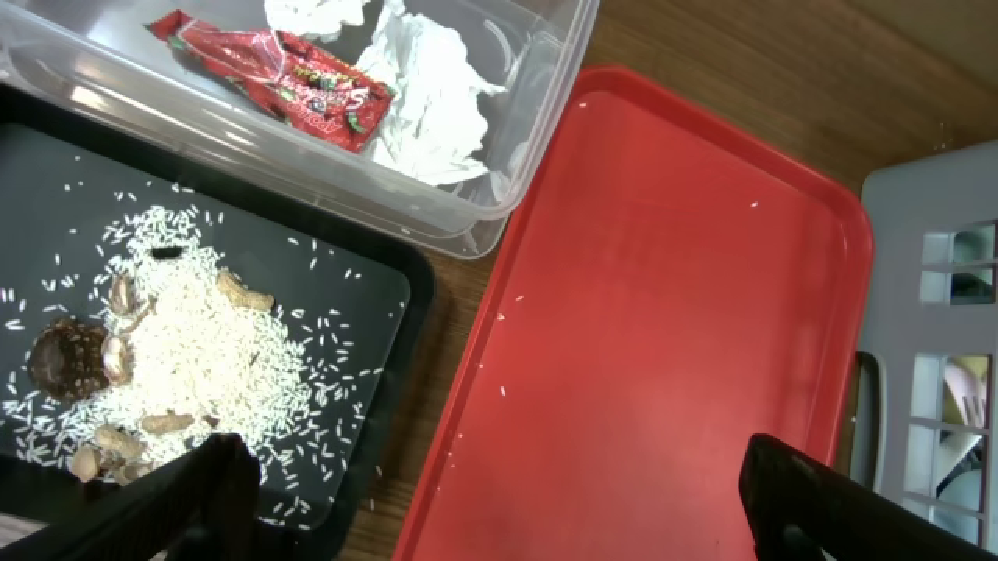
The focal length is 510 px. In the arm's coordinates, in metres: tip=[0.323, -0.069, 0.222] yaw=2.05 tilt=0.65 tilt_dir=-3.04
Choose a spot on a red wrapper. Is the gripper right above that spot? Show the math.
Red wrapper: at (300, 83)
Going straight down, the gripper lands at: (399, 386)
Offset right in the image ≈ -0.066 m
Offset up in the image ≈ 0.179 m
Image right, in the arm's axes = (cos(yaw), sin(yaw)) = (cos(2.05), sin(2.05)) = (-0.461, 0.887)
Image up, in the arm's axes = (-sin(yaw), cos(yaw)) = (-0.887, -0.461)
Move = offset right × image right + offset up × image up = -0.066 × (-0.461, 0.887) + 0.179 × (-0.887, -0.461) = (-0.128, -0.141) m
Target = tip + move = (0.323, -0.069) + (-0.128, -0.141) = (0.195, -0.210) m
Distance to move = √((-0.128)² + (-0.141)²) = 0.190 m
Lined up (within 0.02 m)? 0.190 ≥ 0.02, so no
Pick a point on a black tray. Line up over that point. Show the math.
Black tray: at (47, 134)
Going straight down, the gripper lands at: (399, 386)
Offset right in the image ≈ -0.198 m
Offset up in the image ≈ 0.138 m
Image right, in the arm's axes = (cos(yaw), sin(yaw)) = (cos(2.05), sin(2.05)) = (-0.461, 0.887)
Image up, in the arm's axes = (-sin(yaw), cos(yaw)) = (-0.887, -0.461)
Move = offset right × image right + offset up × image up = -0.198 × (-0.461, 0.887) + 0.138 × (-0.887, -0.461) = (-0.031, -0.239) m
Target = tip + move = (0.323, -0.069) + (-0.031, -0.239) = (0.292, -0.308) m
Distance to move = √((-0.031)² + (-0.239)²) = 0.241 m
Already lined up (within 0.02 m)? 0.241 ≥ 0.02, so no
